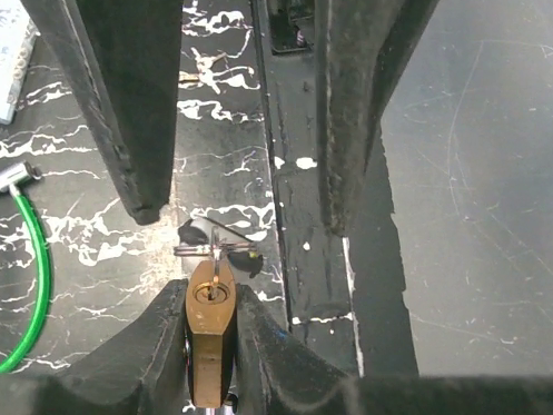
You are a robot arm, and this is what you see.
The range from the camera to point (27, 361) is forty-seven centimetres.
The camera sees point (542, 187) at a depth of fifty-three centimetres.
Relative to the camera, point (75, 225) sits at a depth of fifty-one centimetres.
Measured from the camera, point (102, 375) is seven centimetres away.
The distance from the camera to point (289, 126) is fifty-four centimetres.
